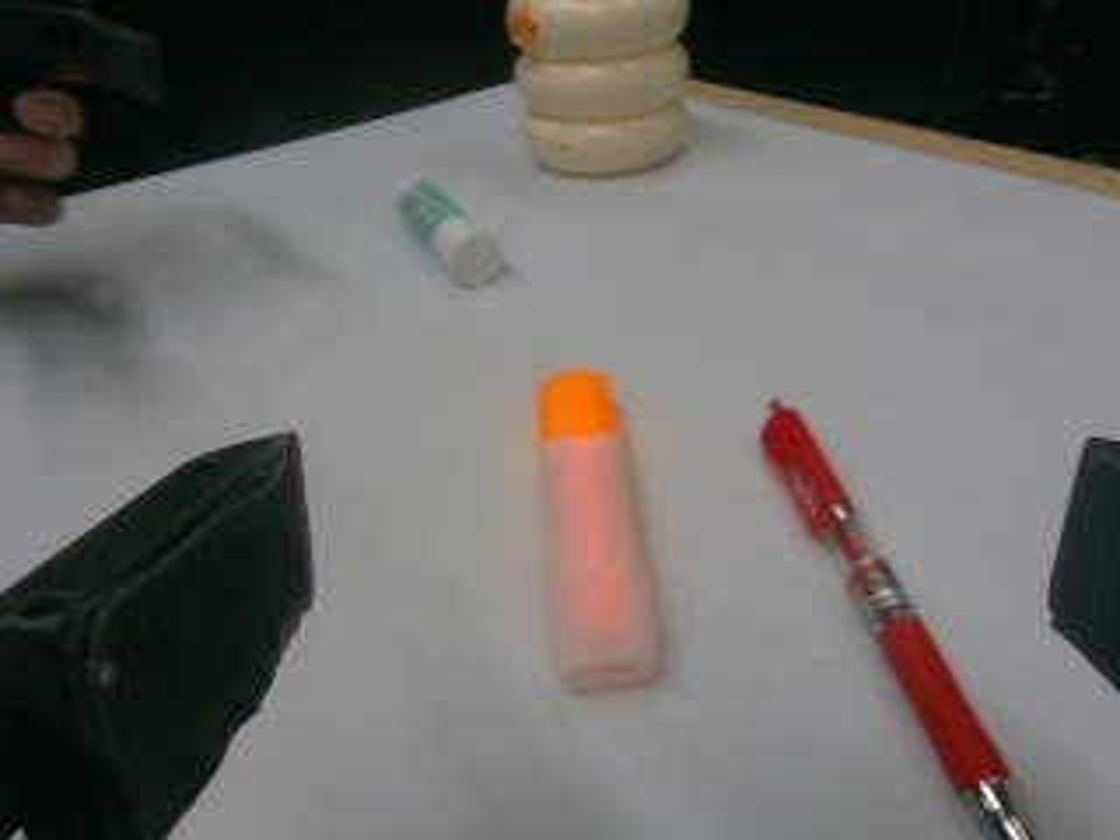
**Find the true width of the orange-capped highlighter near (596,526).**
Approx. 2.7 centimeters.

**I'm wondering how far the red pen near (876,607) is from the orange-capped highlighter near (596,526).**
Approx. 7.3 centimeters.

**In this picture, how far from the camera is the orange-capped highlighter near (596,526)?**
Approx. 20.3 centimeters.

